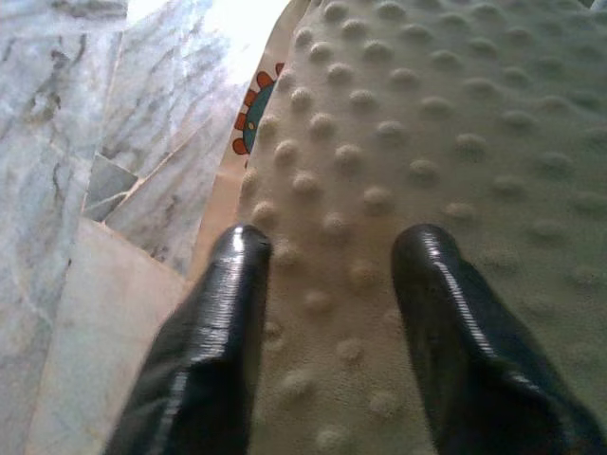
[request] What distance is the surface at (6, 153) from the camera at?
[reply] 69.1 cm
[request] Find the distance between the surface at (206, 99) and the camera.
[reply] 74.6 cm
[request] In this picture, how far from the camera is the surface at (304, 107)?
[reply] 14.2 cm
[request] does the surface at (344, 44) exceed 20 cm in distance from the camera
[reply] no
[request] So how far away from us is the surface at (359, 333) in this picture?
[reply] 10.6 cm
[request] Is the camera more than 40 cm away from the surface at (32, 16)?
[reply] yes
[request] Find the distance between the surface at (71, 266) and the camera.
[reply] 58.7 cm
